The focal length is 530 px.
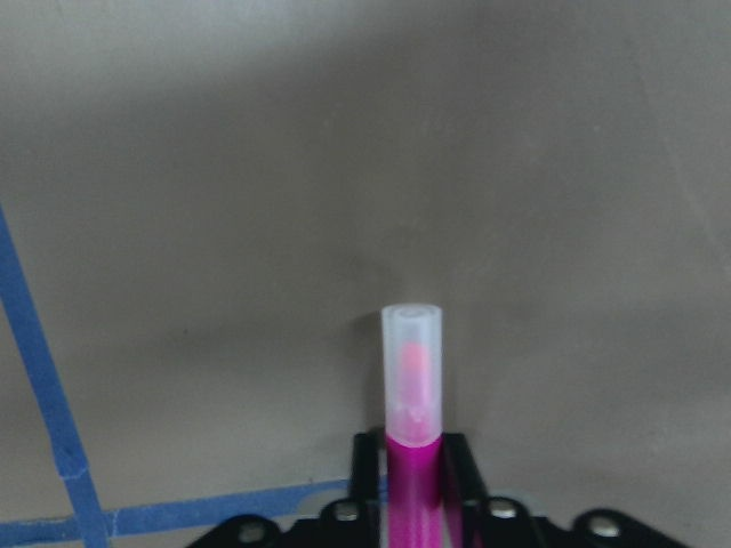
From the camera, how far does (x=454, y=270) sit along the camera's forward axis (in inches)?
5.91

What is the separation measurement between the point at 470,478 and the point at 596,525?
3.2 cm

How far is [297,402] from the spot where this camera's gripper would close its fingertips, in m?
0.039

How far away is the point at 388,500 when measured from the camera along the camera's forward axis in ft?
0.511

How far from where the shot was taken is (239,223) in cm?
15.2

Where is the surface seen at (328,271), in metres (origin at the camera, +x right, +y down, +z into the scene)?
(-0.012, -0.001, 0.153)

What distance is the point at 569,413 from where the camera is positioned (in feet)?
0.512

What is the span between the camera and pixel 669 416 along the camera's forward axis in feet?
0.504

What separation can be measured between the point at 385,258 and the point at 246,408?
0.211ft

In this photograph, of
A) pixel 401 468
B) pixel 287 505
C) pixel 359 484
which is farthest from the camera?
pixel 287 505

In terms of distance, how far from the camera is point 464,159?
0.143 meters

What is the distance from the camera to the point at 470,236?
5.82 inches

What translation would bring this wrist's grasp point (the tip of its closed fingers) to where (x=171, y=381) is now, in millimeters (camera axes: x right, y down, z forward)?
(-74, -25, 4)

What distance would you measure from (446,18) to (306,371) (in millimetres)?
106

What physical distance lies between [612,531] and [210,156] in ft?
0.433

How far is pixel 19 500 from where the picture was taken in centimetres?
17.9

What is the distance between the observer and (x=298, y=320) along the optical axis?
157mm

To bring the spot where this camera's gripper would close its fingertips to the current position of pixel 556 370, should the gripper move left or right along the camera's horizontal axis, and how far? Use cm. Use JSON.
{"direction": "right", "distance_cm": 4.2}

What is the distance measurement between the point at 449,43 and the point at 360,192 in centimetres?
4.5

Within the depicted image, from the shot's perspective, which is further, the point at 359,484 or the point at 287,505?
the point at 287,505

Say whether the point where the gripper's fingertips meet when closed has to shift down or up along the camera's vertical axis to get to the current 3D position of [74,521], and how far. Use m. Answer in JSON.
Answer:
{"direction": "down", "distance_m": 0.025}

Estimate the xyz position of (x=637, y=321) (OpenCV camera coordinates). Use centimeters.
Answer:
(7.6, 1.3, 14.9)

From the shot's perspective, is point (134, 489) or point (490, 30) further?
point (134, 489)

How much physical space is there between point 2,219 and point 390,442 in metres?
0.133

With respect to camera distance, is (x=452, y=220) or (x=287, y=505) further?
(x=287, y=505)

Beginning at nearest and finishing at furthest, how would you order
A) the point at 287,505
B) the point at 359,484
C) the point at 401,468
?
the point at 359,484 → the point at 401,468 → the point at 287,505

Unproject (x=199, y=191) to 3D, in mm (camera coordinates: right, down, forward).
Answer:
(-48, -24, 151)
